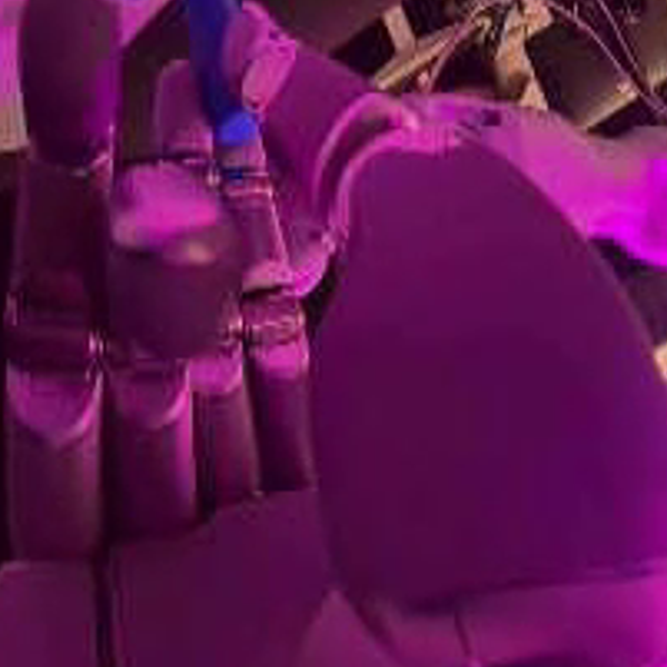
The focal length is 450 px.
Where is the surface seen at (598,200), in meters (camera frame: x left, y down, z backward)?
(-0.253, -0.092, -0.371)

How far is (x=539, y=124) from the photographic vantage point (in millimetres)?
347

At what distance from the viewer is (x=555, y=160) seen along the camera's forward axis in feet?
1.155

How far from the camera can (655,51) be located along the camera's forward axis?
1.114 metres

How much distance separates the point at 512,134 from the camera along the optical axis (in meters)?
0.340

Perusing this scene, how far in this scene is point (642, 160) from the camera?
375 mm

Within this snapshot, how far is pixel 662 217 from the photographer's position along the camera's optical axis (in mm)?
373

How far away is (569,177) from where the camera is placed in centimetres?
35.8

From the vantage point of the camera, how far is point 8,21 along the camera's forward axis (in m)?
0.163

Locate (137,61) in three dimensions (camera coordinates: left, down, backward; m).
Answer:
(0.157, -0.166, -0.303)

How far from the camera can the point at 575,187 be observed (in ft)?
1.188
